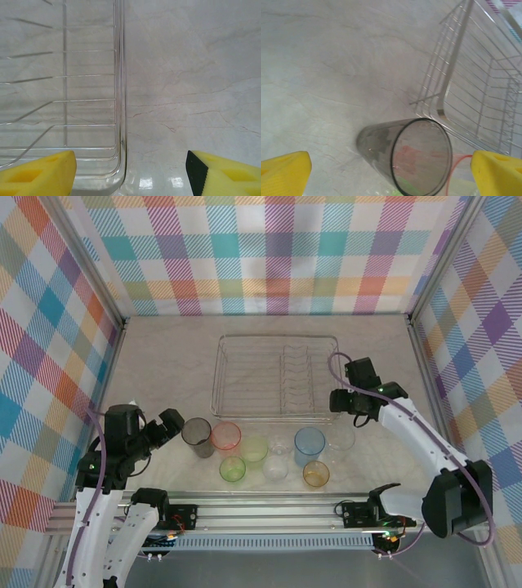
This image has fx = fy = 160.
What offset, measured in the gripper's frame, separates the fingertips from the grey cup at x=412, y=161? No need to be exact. 3 cm right, then 12 cm down, then 11 cm forward.
